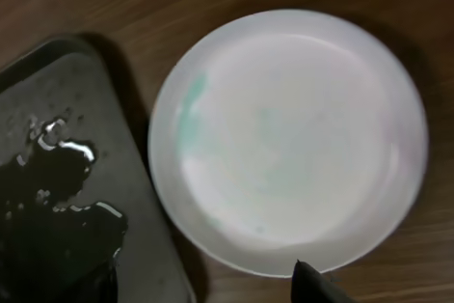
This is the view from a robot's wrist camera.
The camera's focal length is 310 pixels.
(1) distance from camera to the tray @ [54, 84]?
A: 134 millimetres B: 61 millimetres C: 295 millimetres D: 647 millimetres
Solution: C: 295 millimetres
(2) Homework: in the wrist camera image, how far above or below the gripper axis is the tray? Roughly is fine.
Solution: 15 millimetres up.
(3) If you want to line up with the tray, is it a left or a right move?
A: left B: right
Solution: A: left
